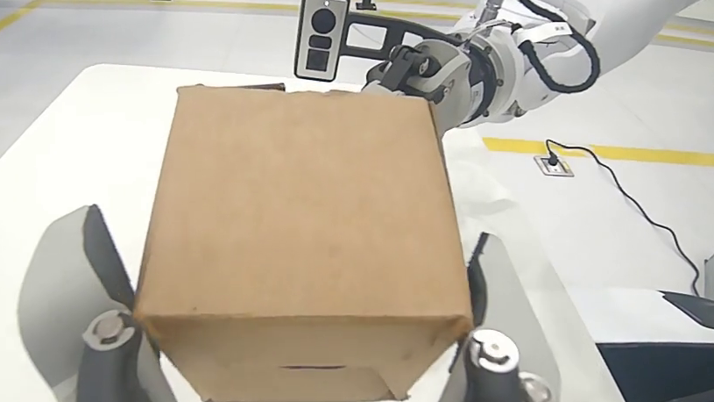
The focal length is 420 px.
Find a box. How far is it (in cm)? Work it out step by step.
Pixel: (303, 264)
Edges: (145, 244), (460, 244)
Size in the image = 460 - 145 = 315 px
True size ≈ 7.7 cm
Depth = focal length · true size / size in the image = 420 · 7.7 / 315 = 10.3 cm
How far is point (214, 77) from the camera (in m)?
0.652
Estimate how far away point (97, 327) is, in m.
0.086
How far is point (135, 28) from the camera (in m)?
2.478
